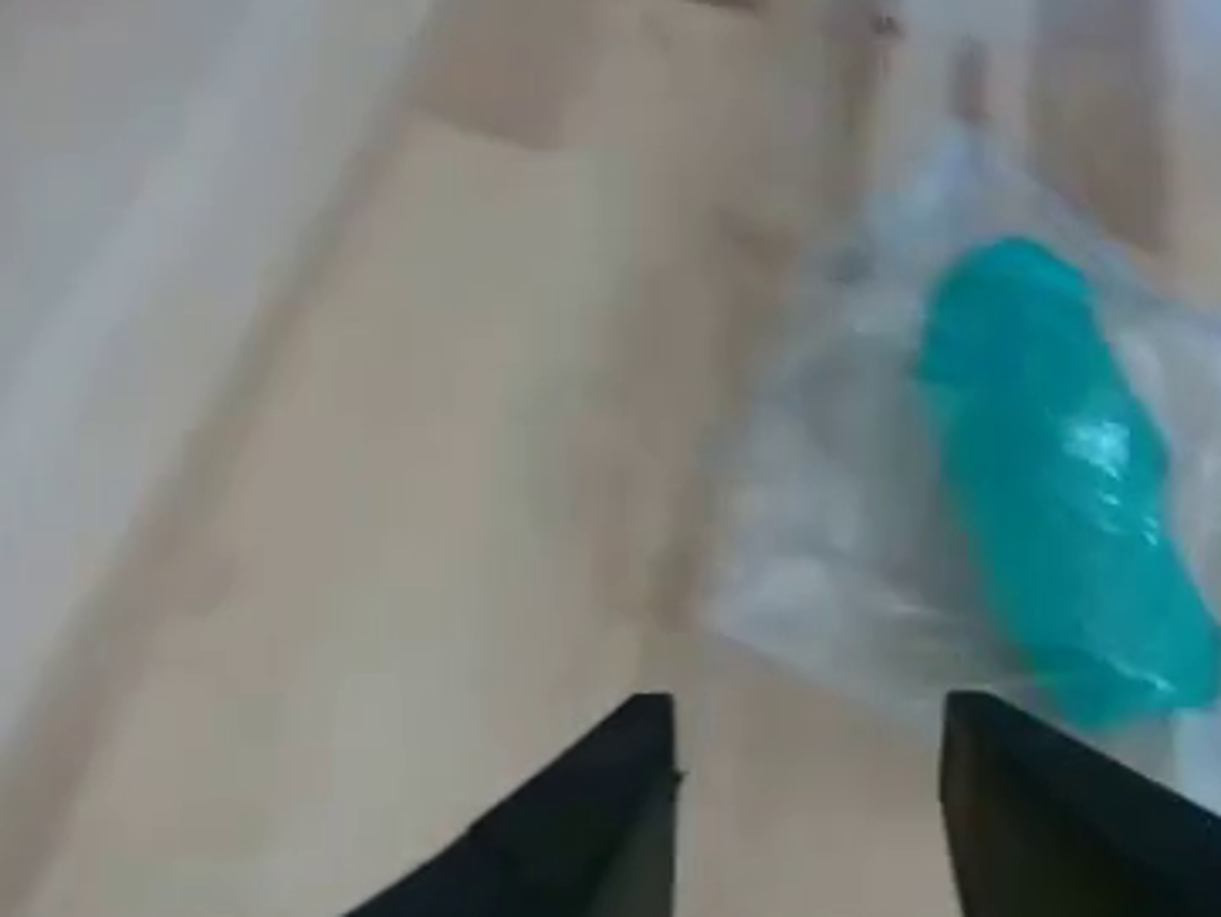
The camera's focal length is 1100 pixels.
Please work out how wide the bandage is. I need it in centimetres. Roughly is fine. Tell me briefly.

Close to 4 cm.

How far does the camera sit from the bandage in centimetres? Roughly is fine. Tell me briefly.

Depth: 22 cm.

